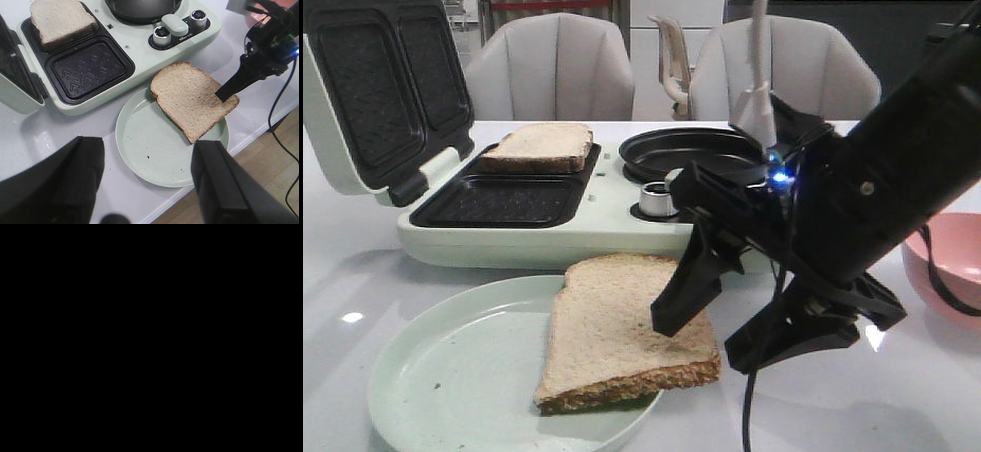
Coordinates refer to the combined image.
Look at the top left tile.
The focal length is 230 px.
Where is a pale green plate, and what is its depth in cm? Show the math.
Location: (149, 149)
Opposite edges: (122, 107), (184, 186)
Size in pixels = sqrt((184 - 122)^2 + (186 - 107)^2) = 100 px
Physical size: about 16.4 cm
Distance = focal length * physical size / size in pixels = 230 * 16.4 / 100 = 37.7 cm
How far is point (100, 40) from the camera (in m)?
0.441
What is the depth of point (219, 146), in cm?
10.9
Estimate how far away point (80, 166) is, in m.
0.092
